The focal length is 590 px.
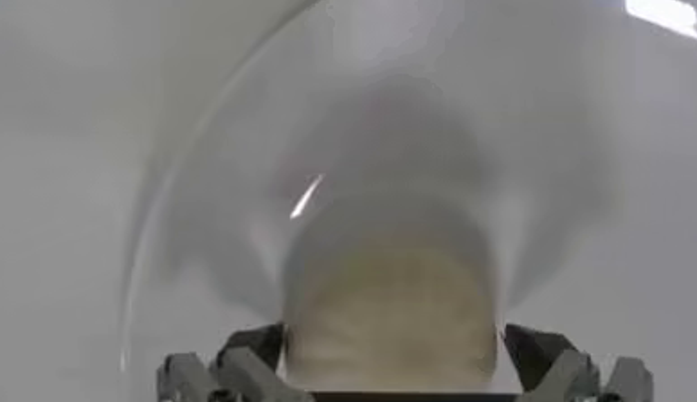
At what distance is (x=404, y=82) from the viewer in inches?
8.99

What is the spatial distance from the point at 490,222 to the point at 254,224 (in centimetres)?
9.5

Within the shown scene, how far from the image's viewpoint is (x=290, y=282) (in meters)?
0.234

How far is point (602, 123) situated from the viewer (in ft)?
0.770

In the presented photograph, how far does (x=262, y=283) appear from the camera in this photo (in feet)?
0.764

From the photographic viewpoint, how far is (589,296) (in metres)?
0.241

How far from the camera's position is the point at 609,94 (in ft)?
0.764

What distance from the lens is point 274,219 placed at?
0.231m

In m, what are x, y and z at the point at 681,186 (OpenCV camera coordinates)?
(0.138, -0.006, 0.239)

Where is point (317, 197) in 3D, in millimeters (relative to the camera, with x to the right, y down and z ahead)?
(-12, -1, 235)

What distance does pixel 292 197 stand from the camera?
23.2 cm

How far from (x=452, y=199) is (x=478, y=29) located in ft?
0.219

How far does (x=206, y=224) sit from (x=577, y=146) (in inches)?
5.90

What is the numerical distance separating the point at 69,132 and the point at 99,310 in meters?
0.072

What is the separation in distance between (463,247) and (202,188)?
105 millimetres

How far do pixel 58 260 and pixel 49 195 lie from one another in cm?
2.6

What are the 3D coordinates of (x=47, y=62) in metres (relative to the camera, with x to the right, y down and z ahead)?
(-0.120, -0.056, 0.239)

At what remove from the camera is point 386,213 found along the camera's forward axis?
0.237 metres
